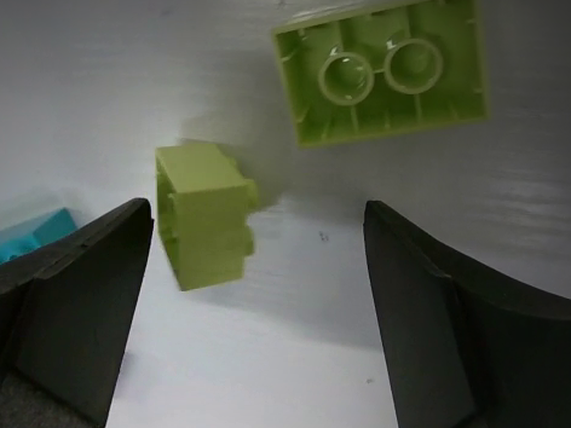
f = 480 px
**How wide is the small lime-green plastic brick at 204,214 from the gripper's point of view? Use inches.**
1.1 inches.

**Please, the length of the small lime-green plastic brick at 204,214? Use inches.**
1.7 inches.

